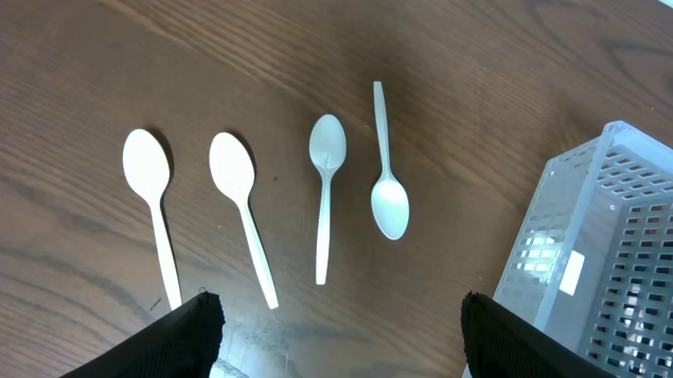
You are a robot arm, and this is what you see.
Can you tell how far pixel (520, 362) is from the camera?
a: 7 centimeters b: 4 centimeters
a
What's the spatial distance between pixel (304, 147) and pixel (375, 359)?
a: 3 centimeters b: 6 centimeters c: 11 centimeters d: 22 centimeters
d
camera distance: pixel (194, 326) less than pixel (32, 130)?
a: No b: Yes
b
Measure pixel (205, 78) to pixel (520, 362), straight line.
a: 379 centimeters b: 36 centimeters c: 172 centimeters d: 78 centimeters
b
